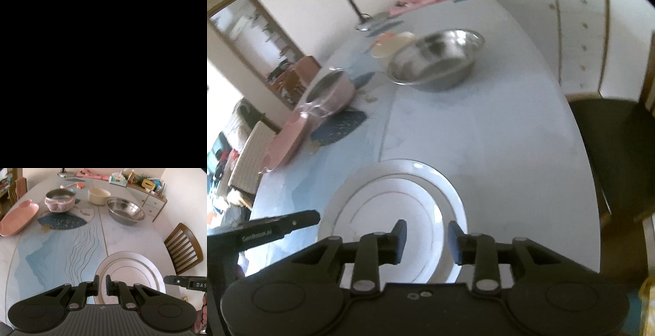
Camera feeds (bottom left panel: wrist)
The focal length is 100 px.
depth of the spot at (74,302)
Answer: 6.1cm
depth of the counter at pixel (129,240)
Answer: 34.3cm
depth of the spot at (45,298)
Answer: 6.1cm
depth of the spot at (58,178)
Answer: 61.6cm
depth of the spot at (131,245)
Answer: 33.2cm
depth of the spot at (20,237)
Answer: 23.6cm
